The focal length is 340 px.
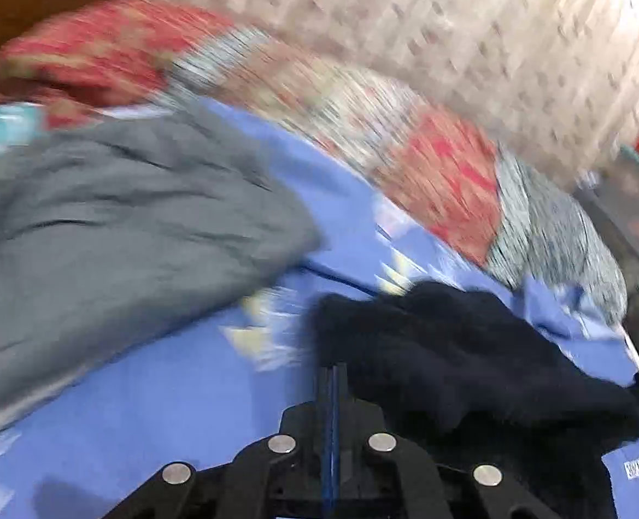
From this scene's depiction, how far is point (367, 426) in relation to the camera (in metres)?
0.086

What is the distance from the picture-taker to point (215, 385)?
32.0 cm

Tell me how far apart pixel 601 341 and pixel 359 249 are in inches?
29.71

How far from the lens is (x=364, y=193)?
565 mm

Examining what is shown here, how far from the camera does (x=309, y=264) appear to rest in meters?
0.482

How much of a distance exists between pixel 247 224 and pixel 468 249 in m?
0.423

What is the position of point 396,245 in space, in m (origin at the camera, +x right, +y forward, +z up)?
(0.130, 0.563, 0.025)

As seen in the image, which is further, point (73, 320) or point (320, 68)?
point (320, 68)

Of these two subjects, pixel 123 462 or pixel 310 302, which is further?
pixel 310 302

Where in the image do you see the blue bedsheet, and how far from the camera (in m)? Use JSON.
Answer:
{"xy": [177, 402], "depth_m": 0.290}

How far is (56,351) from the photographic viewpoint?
0.216m

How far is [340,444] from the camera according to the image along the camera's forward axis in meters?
0.079

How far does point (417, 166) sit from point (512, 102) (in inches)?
38.02

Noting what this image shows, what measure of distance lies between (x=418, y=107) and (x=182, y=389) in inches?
27.57

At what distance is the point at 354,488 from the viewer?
0.064 m

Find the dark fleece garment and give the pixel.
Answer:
(467, 359)

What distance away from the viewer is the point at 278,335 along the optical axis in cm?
39.0

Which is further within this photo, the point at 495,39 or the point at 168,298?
the point at 495,39

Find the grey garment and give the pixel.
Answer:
(84,249)

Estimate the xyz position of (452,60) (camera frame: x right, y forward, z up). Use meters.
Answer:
(0.495, 1.063, 0.780)
